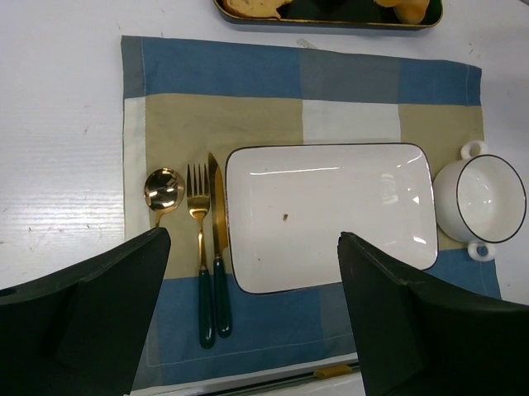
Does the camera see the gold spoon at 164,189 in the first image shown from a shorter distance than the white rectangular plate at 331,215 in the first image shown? yes
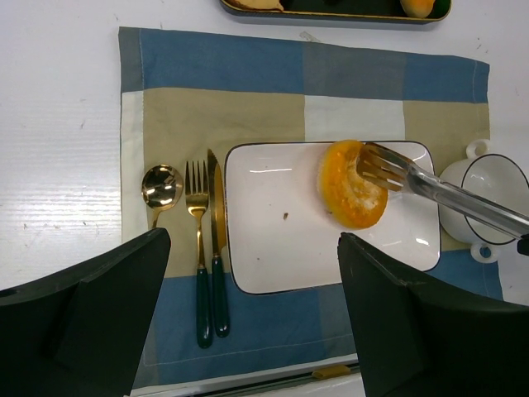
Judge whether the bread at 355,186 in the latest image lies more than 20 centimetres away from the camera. yes
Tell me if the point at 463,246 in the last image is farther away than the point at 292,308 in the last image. yes
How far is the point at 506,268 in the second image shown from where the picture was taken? 43.6 centimetres
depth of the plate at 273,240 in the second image 35.3 centimetres
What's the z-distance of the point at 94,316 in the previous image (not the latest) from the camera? 8.3 centimetres
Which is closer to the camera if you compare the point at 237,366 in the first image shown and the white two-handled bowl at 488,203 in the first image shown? the point at 237,366 in the first image shown
